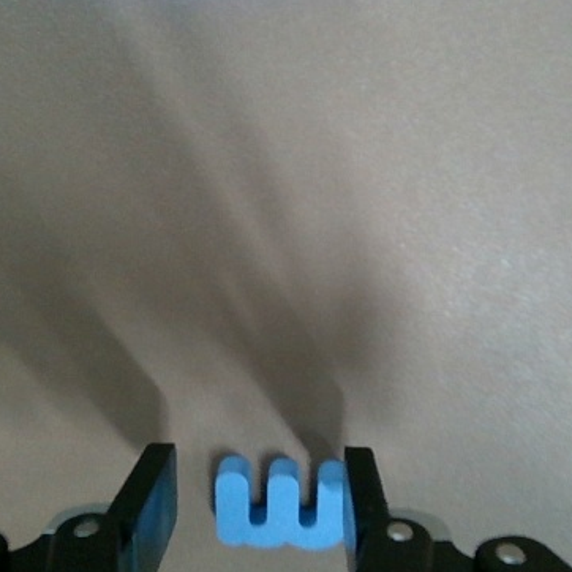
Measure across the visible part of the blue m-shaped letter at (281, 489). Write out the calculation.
Actual size: about 2.4 cm
Edge pixels: (280, 546), (283, 458)
Apparent size = sqrt((283 - 280)^2 + (546 - 458)^2) = 88 px
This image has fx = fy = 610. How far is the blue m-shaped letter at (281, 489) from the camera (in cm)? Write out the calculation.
Distance from the camera = focal length * actual size / apparent size = 610 * 2.4 / 88 = 16.6 cm
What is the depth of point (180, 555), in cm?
18.1
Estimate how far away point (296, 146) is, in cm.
14.6
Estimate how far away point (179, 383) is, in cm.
16.5
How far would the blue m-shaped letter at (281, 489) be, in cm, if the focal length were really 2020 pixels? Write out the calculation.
Distance from the camera = focal length * actual size / apparent size = 2020 * 2.4 / 88 = 55.1 cm
